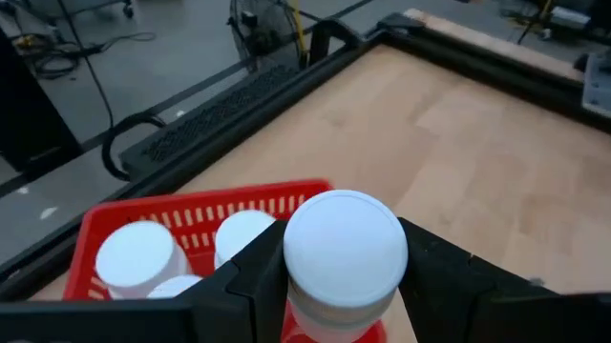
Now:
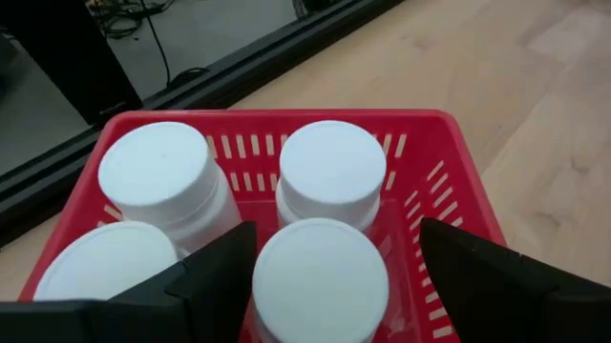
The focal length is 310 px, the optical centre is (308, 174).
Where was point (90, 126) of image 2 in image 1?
[18, 173]
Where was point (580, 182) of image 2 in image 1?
[445, 233]
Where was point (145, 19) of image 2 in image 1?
[82, 59]
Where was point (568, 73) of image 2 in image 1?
[442, 145]
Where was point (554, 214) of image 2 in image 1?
hidden
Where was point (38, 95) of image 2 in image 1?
out of view
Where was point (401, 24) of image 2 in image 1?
[321, 105]
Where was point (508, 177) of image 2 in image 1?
hidden
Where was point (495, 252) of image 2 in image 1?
on the gripper
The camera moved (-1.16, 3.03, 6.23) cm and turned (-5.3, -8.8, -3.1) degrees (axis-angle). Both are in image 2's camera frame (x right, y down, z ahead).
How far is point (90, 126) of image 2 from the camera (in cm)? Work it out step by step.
In image 1: (18, 173)
Lens distortion: small
With the camera's turn undone = (18, 173) rotated by (5.3, 8.8, 3.1) degrees = (96, 133)
Shift in y = 133 − 126 = 7 px, too small to triangulate
Depth by eye ≈ 140.2 cm
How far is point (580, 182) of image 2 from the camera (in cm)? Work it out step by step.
In image 1: (445, 233)
Lens distortion: small
With the camera's turn undone = (445, 233) rotated by (5.3, 8.8, 3.1) degrees = (501, 217)
Shift in x = 501 − 580 = -79 px
Pixels from centre = 501 − 308 = 193 px
Depth = (focal length × move right − pixels from centre × move ahead) / shift = (310 × (-1.16) − 193 × 6.23) / (-79) = (-359.6 − 1202.39) / (-79) = -1561.99 / (-79) = 19.8 cm
